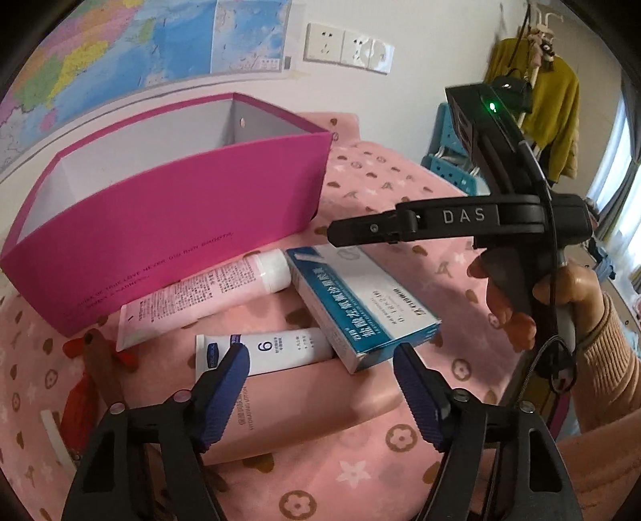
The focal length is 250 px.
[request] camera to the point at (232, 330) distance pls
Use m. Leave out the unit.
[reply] 0.172
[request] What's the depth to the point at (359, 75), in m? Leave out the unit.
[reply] 0.406
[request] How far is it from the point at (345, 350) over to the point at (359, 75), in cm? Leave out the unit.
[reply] 57.7
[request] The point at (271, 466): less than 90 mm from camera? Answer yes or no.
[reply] no
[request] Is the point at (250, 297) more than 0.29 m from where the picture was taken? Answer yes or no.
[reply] no
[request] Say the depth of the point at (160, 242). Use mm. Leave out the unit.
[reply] 153
